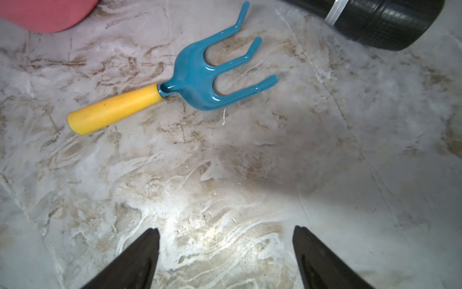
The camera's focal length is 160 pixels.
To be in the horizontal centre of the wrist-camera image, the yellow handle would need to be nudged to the right.
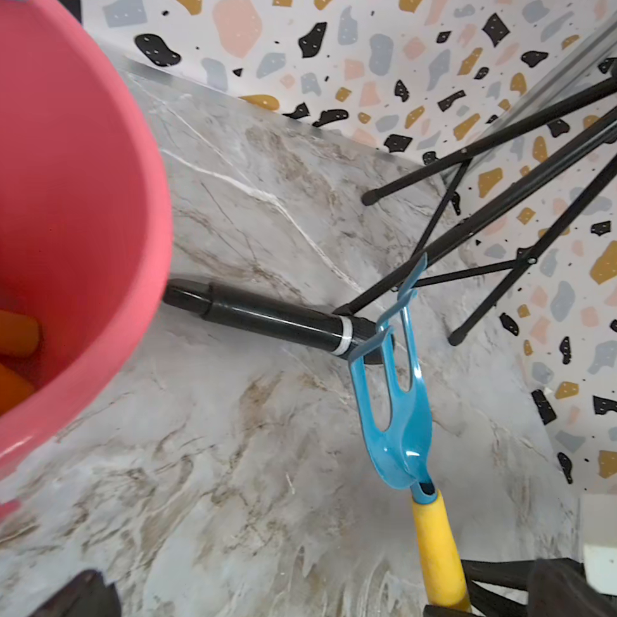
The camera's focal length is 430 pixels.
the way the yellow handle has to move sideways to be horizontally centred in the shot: left.
